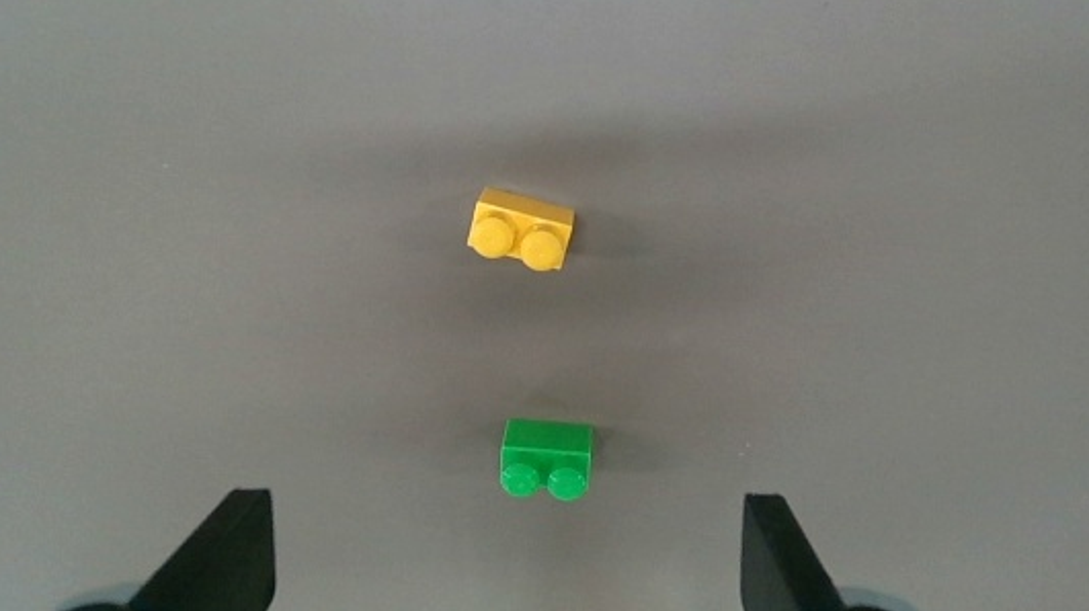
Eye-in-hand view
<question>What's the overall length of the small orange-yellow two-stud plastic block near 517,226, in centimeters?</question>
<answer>6.1 centimeters</answer>
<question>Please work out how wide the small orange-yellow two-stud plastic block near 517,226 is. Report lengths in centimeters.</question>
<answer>4.1 centimeters</answer>
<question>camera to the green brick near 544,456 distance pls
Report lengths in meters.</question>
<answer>0.552 meters</answer>
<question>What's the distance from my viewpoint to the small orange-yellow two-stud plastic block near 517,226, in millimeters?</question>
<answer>500 millimeters</answer>
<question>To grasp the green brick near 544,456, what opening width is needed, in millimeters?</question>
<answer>61 millimeters</answer>
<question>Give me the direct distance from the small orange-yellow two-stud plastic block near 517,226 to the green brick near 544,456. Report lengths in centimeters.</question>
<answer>17.0 centimeters</answer>
